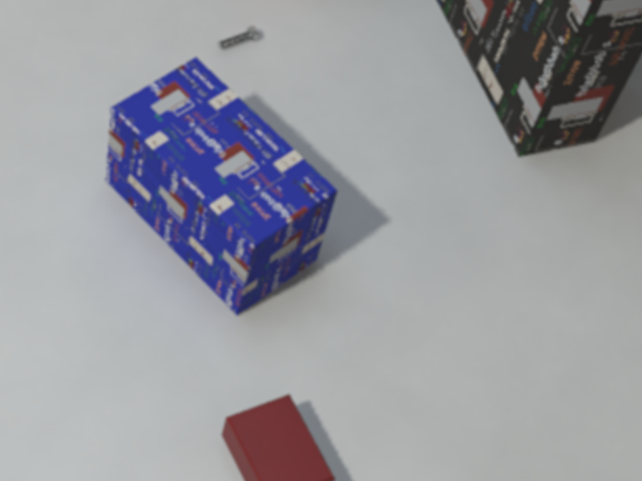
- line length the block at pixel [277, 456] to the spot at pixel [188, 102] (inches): 8.2
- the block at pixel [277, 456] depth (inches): 29.1
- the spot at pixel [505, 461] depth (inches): 31.1
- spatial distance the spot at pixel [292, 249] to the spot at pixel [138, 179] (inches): 3.9
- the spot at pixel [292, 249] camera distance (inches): 31.6
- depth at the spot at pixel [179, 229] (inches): 31.9
